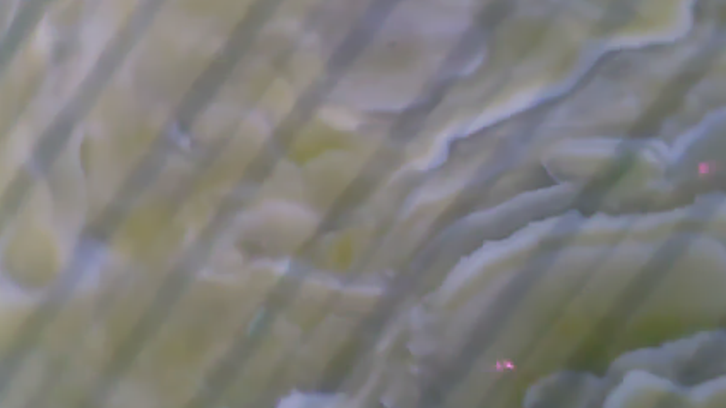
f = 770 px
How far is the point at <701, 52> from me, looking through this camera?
Roughly 12.8 in.
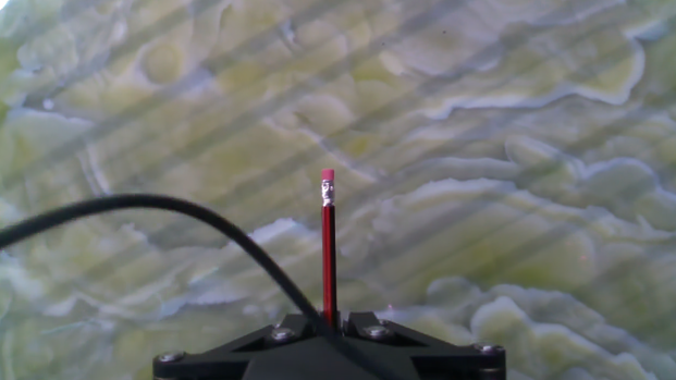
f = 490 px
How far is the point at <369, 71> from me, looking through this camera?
Roughly 12.2 in.
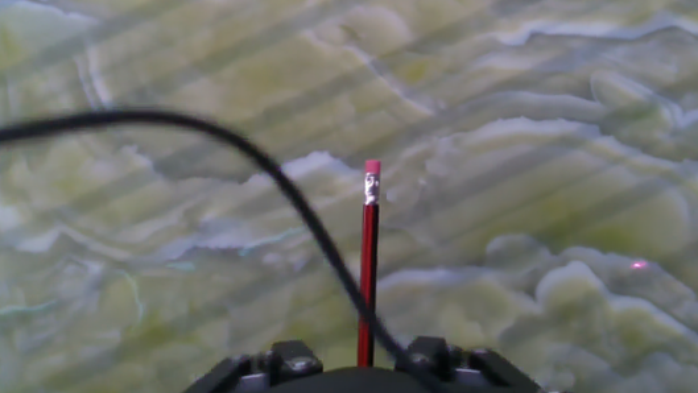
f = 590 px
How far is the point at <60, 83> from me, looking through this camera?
Roughly 12.6 in.
